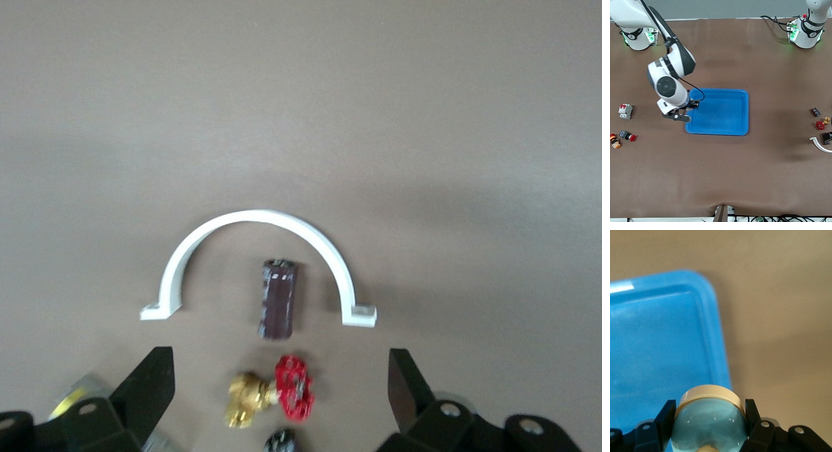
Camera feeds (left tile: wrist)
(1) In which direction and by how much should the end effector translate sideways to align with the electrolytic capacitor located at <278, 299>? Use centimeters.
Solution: left: 1.0
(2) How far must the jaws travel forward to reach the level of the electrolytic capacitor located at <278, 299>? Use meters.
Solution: 0.129
